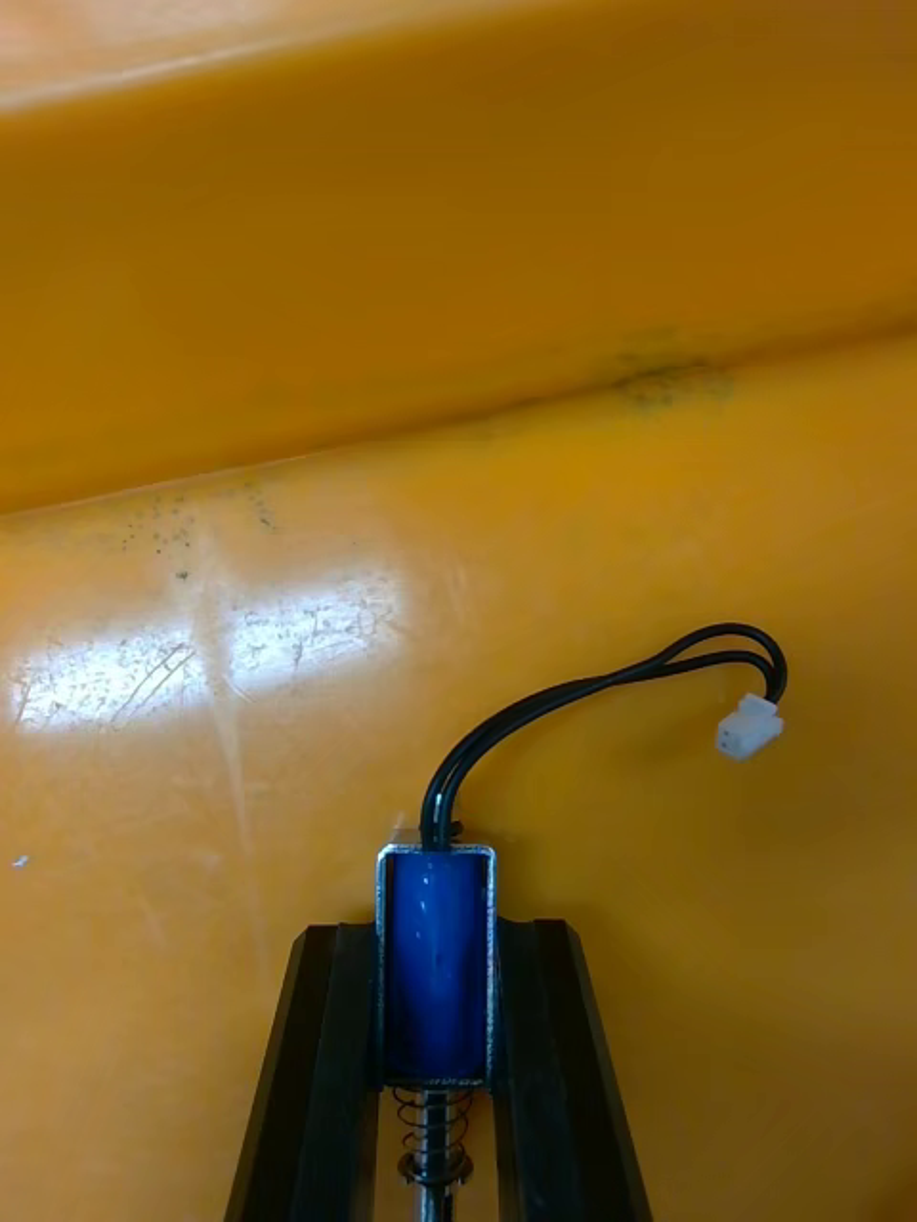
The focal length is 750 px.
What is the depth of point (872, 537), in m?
0.112
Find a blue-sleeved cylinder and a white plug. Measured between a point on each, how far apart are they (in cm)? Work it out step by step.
Blue-sleeved cylinder: at (438, 919), depth ≈ 9.4 cm
White plug: at (753, 722), depth ≈ 10.8 cm
Gap in the image plane ≈ 5.1 cm
Depth gap = 10.8 - 9.4 = 1.4 cm
Straight-line distance = √(gap in the image plane² + depth gap²) = √(5.1² + 1.4²) = 5.3 cm
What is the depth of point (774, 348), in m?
0.114
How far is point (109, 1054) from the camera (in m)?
0.106
